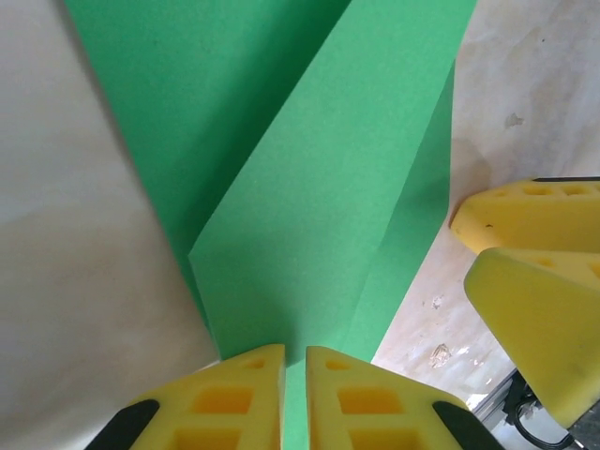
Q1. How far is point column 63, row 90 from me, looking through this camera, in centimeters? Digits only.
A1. 5.6

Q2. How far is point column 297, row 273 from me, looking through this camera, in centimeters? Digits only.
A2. 9.4

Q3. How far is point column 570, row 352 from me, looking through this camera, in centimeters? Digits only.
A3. 7.4

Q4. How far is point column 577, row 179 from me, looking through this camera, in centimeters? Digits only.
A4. 12.7

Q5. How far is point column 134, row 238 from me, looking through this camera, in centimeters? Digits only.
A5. 7.1

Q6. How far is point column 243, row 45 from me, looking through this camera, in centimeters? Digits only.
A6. 6.9

